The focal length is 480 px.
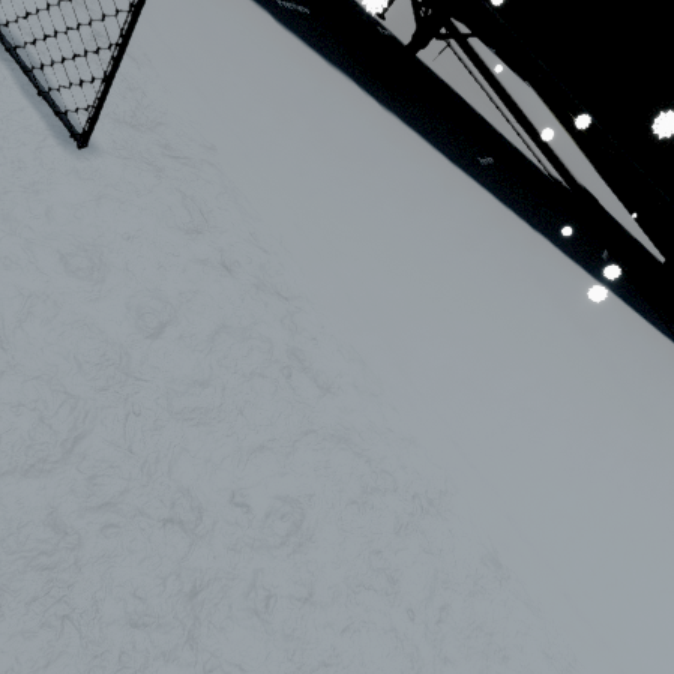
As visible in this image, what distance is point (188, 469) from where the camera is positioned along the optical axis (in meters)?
2.00

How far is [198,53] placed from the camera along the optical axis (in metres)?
3.74

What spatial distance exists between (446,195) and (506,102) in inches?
231

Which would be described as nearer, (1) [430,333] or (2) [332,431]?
(2) [332,431]

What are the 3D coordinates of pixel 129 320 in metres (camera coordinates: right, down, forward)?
(-0.94, -0.08, 2.14)

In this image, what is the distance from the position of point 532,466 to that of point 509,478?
410 millimetres

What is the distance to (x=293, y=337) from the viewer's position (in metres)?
2.76

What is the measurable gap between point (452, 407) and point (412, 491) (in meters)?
1.02

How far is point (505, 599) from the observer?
9.47 ft

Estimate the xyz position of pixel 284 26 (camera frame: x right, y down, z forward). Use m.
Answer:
(-0.57, -3.38, 5.07)

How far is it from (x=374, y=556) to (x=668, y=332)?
955 cm

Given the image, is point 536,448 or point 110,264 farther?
point 536,448

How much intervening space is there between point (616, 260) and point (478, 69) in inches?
190

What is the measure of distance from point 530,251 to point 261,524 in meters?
5.76

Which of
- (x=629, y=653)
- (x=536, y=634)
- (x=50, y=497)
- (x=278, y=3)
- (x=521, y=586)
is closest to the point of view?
(x=50, y=497)

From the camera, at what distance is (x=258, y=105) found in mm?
3927

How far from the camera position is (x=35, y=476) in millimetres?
1631

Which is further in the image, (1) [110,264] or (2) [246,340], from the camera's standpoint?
(2) [246,340]

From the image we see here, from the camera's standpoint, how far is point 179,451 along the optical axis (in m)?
2.00

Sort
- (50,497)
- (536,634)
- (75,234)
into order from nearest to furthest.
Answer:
(50,497) < (75,234) < (536,634)

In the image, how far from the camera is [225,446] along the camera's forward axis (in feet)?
7.06

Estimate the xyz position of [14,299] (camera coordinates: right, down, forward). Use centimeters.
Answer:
(-128, -15, 185)

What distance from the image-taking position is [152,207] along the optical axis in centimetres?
251
